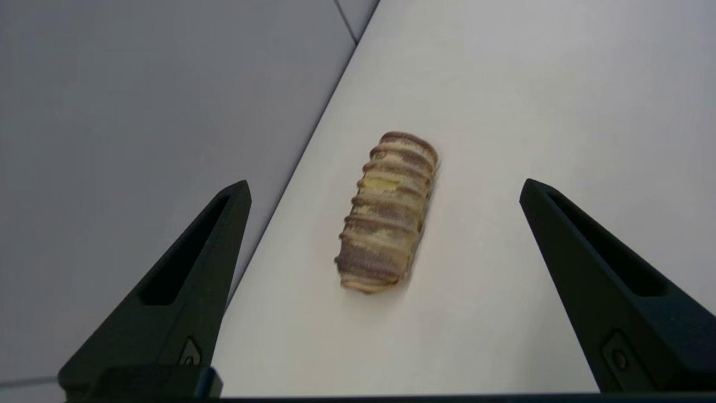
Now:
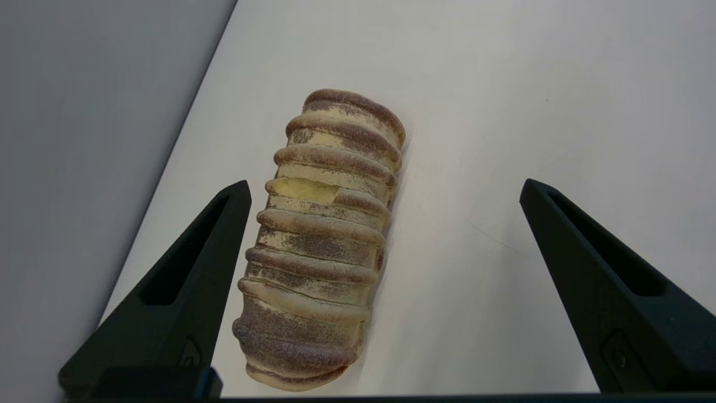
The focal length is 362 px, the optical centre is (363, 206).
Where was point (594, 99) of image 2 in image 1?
[555, 139]
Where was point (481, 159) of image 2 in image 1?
[485, 173]
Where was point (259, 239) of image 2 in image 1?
[353, 211]
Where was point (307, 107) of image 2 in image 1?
[383, 140]
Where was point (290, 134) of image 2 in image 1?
[372, 155]
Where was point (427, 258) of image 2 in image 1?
[449, 231]
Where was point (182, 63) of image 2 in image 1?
[306, 115]
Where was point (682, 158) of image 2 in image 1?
[606, 174]
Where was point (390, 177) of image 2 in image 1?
[428, 179]
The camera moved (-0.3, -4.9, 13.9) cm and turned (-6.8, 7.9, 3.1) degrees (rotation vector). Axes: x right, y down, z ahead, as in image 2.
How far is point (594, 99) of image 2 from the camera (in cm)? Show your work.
In image 1: (555, 139)
Lens distortion: small
With the camera's turn undone = (555, 139) rotated by (6.8, -7.9, -3.1) degrees = (495, 90)
Shift in x = 495 - 594 = -99 px
Pixels from centre = 495 - 363 = 132 px
Depth = (focal length * move right - pixels from centre * move ahead) / shift = (362 * (-0.3) - 132 * 13.9) / (-99) = (-108.6 - 1834.8) / (-99) = -1943.4 / (-99) = 19.6 cm
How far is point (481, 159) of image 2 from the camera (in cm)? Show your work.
In image 1: (485, 173)
Lens distortion: small
With the camera's turn undone = (485, 173) rotated by (6.8, -7.9, -3.1) degrees = (430, 126)
Shift in x = 430 - 481 = -51 px
Pixels from centre = 430 - 363 = 67 px
Depth = (focal length * move right - pixels from centre * move ahead) / shift = (362 * (-0.3) - 67 * 13.9) / (-51) = (-108.6 - 931.3) / (-51) = -1039.9 / (-51) = 20.4 cm
